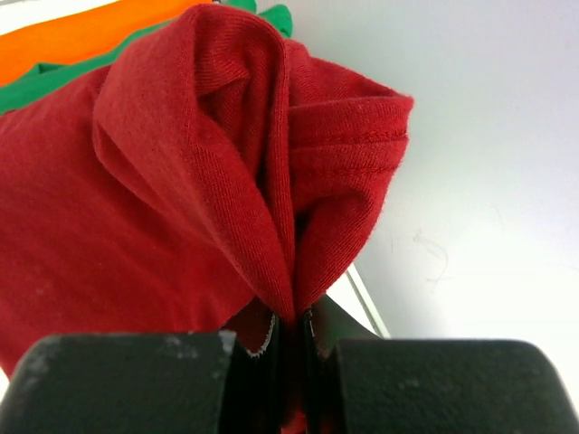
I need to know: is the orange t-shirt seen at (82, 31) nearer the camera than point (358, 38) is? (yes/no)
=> Yes
